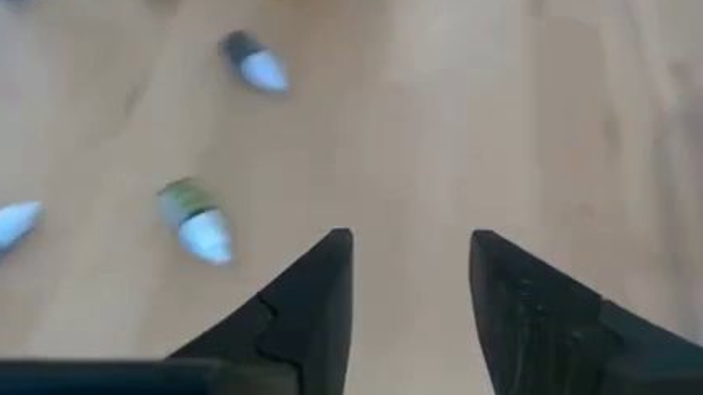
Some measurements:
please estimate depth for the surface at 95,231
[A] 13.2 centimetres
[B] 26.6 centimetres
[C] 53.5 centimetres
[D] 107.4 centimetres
[B]
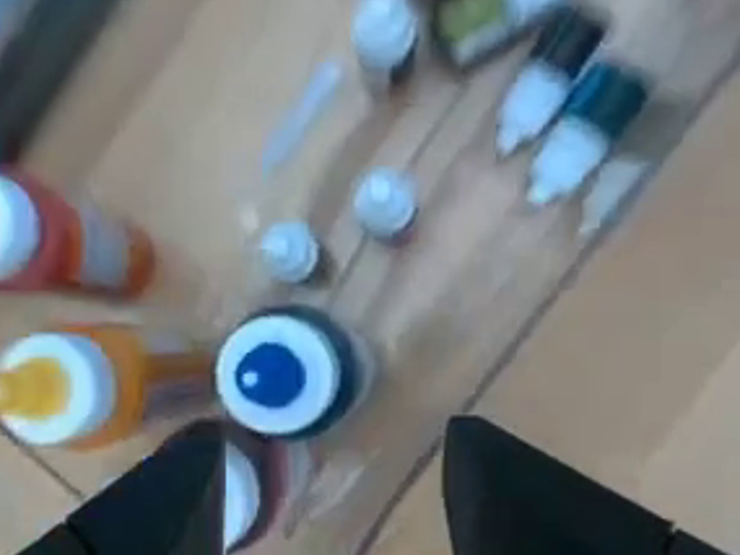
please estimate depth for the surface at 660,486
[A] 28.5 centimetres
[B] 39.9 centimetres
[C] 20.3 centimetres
[A]
